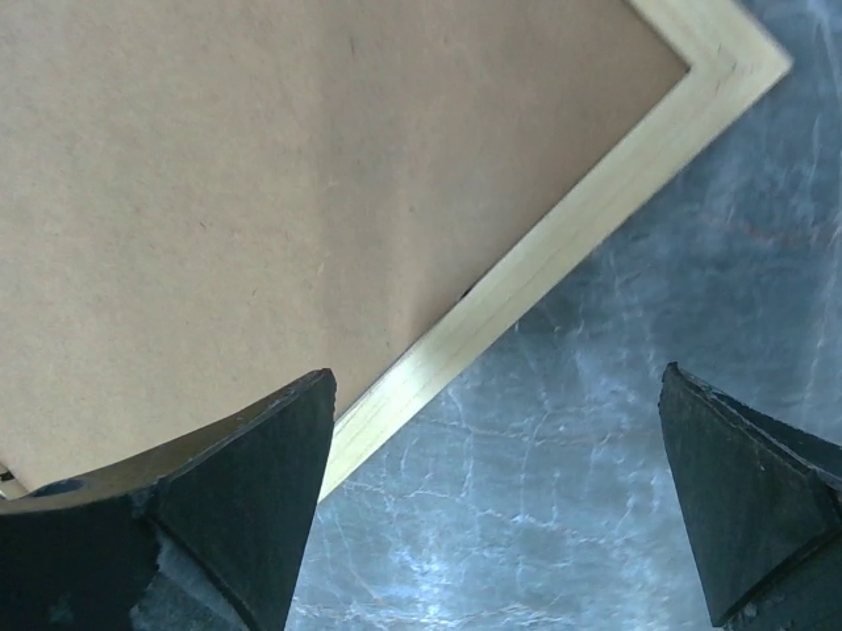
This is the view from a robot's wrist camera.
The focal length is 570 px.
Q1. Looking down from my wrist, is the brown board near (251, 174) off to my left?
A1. Yep.

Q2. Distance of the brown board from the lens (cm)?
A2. Roughly 18 centimetres.

